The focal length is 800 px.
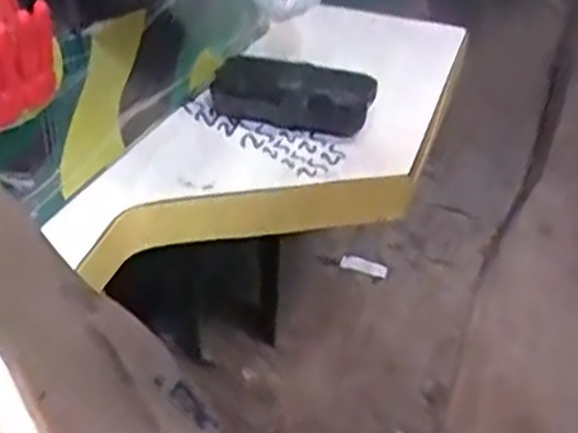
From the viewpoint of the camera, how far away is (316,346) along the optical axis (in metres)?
1.315

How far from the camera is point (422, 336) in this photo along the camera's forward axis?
51.40 inches

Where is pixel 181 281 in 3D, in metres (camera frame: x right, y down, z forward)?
(-0.159, 0.097, 1.175)

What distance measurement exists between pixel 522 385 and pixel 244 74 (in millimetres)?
901

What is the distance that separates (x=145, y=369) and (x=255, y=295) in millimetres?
1140

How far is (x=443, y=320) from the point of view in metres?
1.301

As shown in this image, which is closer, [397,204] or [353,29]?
[397,204]

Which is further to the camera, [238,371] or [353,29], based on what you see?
[238,371]

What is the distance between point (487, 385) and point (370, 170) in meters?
0.872

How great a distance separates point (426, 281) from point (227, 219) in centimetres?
89.2

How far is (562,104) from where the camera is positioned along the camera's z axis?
4.797 feet

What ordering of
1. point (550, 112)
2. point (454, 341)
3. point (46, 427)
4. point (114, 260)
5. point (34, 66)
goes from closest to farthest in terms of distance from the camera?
1. point (46, 427)
2. point (34, 66)
3. point (114, 260)
4. point (454, 341)
5. point (550, 112)

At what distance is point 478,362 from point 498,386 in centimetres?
4.8

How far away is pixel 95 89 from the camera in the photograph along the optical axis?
468mm

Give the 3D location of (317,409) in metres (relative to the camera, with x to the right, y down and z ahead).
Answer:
(0.045, 0.305, 1.259)

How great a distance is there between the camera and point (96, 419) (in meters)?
0.109

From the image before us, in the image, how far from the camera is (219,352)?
125.7cm

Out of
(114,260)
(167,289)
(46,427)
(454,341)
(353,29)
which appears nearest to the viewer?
(46,427)

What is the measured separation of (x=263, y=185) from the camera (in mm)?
510

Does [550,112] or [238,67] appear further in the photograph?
[550,112]

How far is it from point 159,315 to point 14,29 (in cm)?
84.9

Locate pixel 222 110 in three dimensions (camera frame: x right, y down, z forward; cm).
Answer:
(-4.7, -7.5, 56.1)

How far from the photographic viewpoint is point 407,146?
0.536 meters
